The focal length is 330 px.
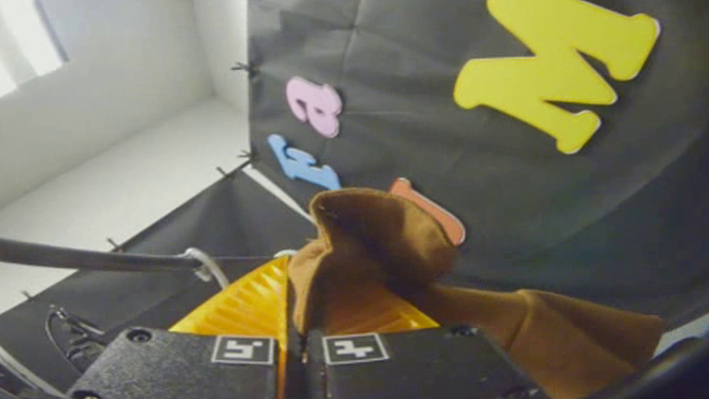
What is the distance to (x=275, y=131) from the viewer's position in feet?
3.673

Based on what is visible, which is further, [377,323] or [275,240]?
[275,240]

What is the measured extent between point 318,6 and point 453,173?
1.836 ft

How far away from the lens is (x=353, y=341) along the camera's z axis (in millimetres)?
79

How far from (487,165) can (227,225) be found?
3.478 feet

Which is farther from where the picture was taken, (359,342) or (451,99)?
(451,99)

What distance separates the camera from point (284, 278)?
12.6cm

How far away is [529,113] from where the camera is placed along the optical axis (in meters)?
0.531

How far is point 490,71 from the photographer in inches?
20.44

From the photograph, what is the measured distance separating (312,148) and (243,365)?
40.58 inches

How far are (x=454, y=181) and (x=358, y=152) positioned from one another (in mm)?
301

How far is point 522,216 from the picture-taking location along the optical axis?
0.733 m

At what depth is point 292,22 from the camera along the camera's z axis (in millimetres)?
716

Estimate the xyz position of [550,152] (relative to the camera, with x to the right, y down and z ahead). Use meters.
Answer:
(0.411, -0.088, 0.564)

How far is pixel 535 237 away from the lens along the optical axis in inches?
29.39

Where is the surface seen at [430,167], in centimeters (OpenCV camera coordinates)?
(19.8, -8.8, 81.7)

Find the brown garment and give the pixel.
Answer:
(383, 247)

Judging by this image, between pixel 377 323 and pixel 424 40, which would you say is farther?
pixel 424 40
